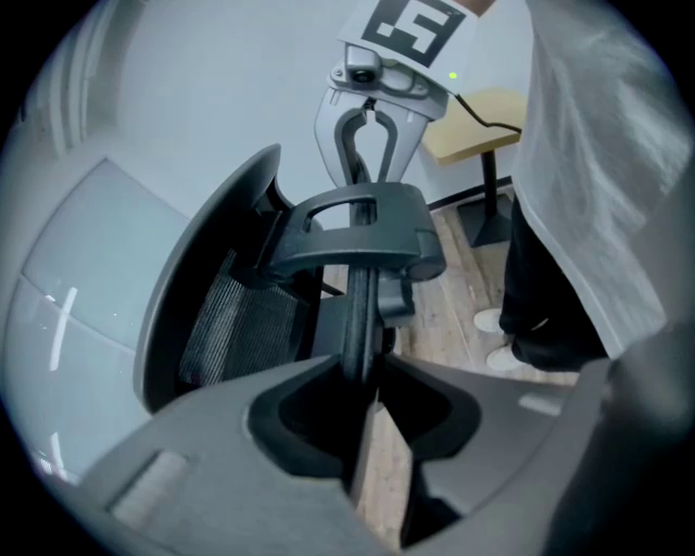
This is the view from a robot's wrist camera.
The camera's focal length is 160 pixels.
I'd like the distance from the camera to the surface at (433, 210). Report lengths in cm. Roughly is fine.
131
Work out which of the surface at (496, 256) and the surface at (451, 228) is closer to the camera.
surface at (496, 256)
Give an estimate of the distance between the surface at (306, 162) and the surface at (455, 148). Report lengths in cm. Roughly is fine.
90
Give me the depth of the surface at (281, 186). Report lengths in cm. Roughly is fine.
108
